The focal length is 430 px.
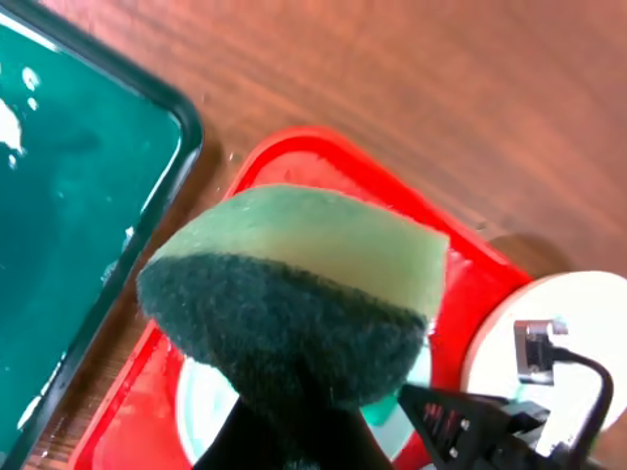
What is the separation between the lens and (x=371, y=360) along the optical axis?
0.073m

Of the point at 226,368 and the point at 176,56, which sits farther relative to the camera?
the point at 176,56

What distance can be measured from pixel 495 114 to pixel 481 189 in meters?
0.060

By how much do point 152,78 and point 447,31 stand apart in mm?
211

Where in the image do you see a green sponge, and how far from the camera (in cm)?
(298,294), 7.1 cm

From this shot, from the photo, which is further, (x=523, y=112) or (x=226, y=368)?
(x=523, y=112)

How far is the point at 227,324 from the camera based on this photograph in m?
0.073

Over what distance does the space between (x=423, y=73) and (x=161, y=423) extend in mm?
307

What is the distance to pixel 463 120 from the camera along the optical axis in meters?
0.328

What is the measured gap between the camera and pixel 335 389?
73mm

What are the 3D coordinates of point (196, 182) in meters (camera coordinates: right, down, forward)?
(-0.074, -0.034, 0.267)

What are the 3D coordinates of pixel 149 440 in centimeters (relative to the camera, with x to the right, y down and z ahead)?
(-11.1, 13.9, 28.1)

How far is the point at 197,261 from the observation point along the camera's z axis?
0.074 metres

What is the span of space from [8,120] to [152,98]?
0.077 metres

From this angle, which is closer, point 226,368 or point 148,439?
point 226,368

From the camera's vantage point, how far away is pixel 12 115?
0.225 meters

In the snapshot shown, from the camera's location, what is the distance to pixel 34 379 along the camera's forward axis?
24.9cm

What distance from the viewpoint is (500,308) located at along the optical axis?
34.5 centimetres
